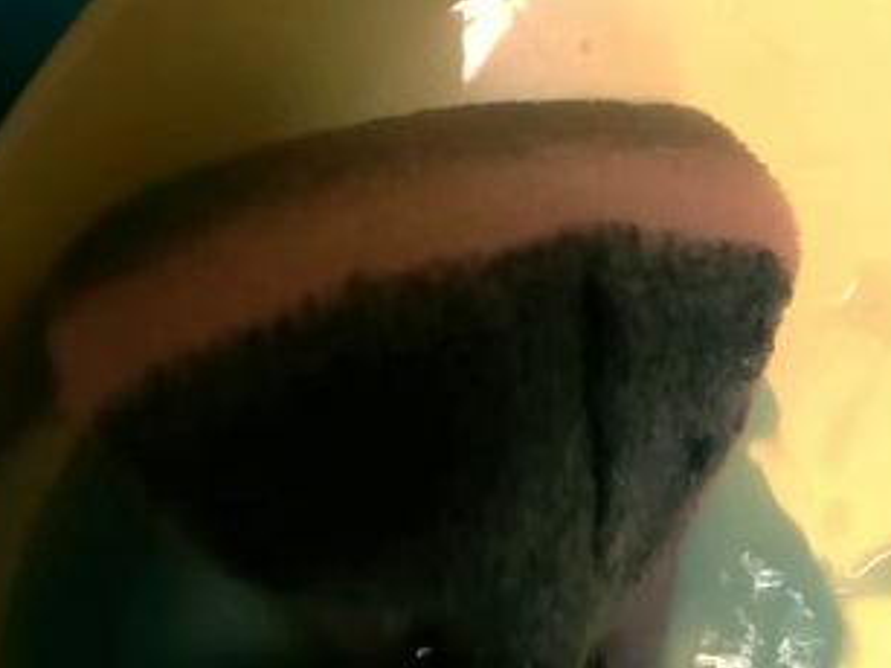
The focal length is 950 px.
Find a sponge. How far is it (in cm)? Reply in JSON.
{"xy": [410, 338], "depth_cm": 7.1}
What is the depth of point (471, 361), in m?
0.072
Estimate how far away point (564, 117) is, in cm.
8.0
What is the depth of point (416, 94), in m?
0.078
